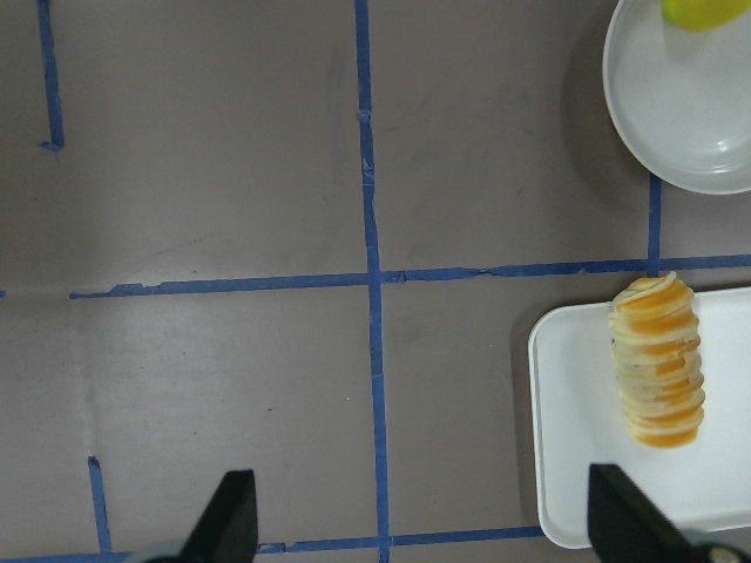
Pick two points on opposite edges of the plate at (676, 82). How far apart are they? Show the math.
Physical size ≈ 12.4 cm
Opposite edges: (677, 27), (677, 184)
Size in pixels = 184 - 27 = 157 px
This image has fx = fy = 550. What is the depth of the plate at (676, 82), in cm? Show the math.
Distance = focal length × physical size / size in pixels = 550 × 12.4 / 157 = 43.4 cm
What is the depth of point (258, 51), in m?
0.425
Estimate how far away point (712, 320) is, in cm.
47.1
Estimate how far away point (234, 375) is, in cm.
46.2
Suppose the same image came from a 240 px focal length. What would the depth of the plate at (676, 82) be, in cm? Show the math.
Distance = focal length × physical size / size in pixels = 240 × 12.4 / 157 = 19.0 cm
